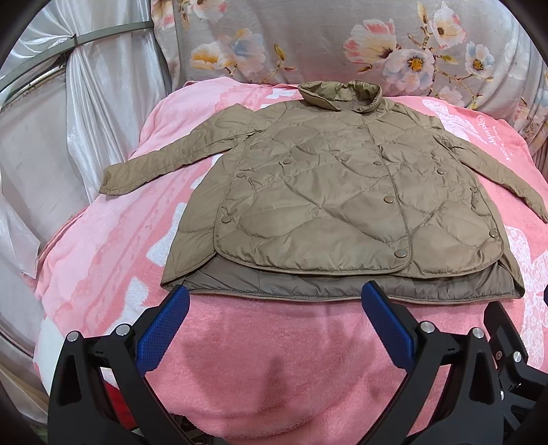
Question: Where in the image can you see the pink blanket? If something is missing from the image, reply NOT_FOUND.
Answer: (257, 359)

Question: Locate a tan quilted jacket and estimate the distance from the camera (metres). If something is missing from the image, reply NOT_FOUND.
Answer: (329, 192), 0.26m

